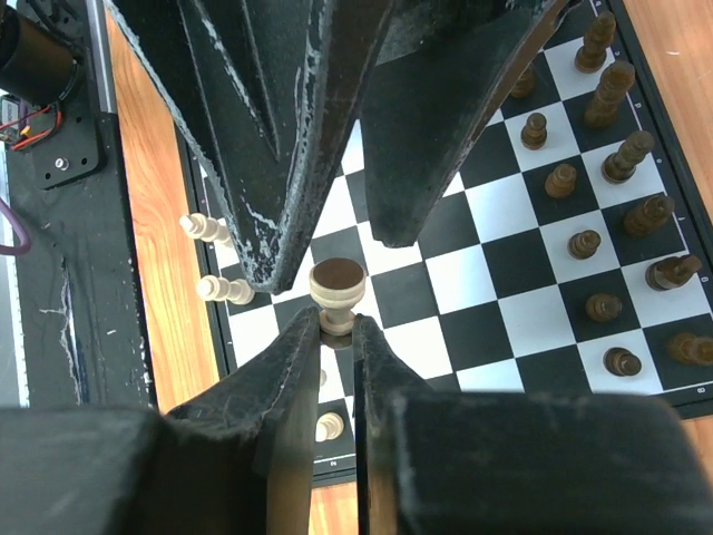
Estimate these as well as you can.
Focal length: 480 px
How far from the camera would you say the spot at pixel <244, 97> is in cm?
9.6 centimetres
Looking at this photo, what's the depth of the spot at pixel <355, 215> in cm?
31.9 centimetres
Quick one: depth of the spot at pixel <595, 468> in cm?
3.1 centimetres
